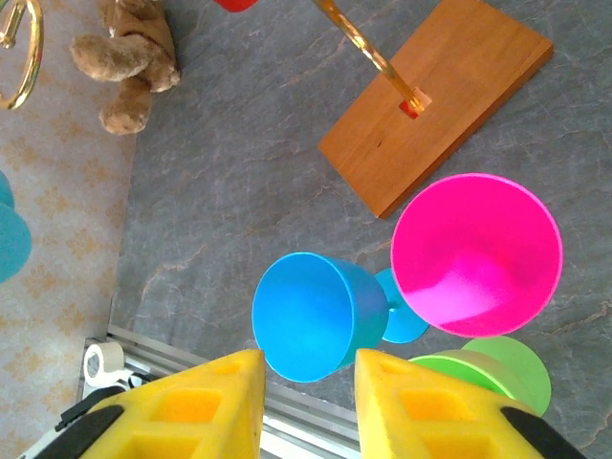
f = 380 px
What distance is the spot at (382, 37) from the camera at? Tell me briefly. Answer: About 17.0 inches from the camera.
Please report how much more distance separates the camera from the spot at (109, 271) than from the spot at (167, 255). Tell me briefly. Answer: Something like 5.9 inches.
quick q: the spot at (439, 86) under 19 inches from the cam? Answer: yep
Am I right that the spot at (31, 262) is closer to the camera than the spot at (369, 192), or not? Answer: nope
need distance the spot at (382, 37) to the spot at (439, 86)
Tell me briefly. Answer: Roughly 4.6 inches.
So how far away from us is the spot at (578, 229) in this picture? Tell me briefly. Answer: Somewhere near 11.9 inches.
